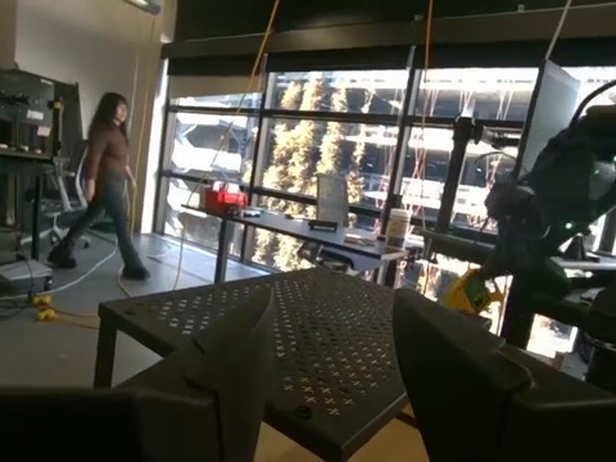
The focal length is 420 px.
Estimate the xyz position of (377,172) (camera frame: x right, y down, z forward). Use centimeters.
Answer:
(57.4, -48.2, 346.8)

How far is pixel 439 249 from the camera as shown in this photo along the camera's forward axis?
136.1cm

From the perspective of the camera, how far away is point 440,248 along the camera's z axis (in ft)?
4.451

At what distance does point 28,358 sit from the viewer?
1943mm

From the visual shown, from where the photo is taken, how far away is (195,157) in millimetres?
4575

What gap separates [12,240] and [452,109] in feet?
12.290

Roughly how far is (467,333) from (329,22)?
393.7cm

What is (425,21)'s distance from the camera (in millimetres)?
3152

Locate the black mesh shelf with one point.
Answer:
(316, 340)

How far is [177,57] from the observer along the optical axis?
4630mm

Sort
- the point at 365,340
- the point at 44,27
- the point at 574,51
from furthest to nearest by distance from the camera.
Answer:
the point at 44,27 → the point at 574,51 → the point at 365,340

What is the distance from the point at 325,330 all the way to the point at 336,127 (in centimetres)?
348.1

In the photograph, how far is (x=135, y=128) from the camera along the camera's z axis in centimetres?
468.3

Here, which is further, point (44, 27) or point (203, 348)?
point (44, 27)

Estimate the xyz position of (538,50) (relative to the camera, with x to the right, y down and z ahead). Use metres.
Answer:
(1.538, -1.206, 2.819)

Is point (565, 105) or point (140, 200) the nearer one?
point (565, 105)

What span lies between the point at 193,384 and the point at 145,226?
16.936 feet

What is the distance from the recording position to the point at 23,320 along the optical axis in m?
2.328
